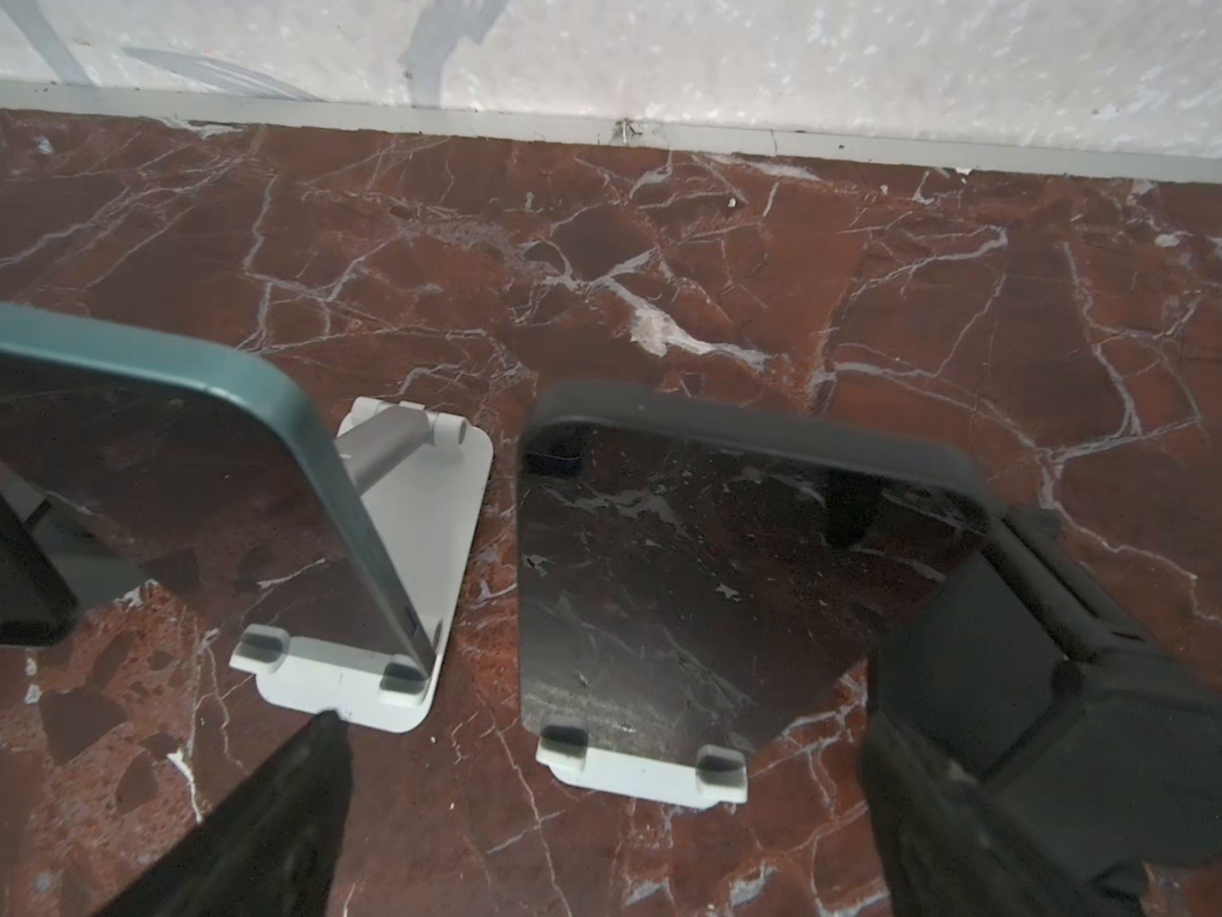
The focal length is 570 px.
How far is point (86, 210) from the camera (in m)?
0.286
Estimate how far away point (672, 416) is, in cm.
8.1
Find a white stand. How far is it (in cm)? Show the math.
Location: (707, 784)
Edge pixels: (549, 769), (746, 780)
Size in the image = √((746 − 549)² + (780 − 769)²) = 197 px
True size ≈ 6.8 cm
Depth = focal length × true size ÷ size in the image = 570 × 6.8 ÷ 197 = 19.7 cm
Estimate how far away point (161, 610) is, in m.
0.225
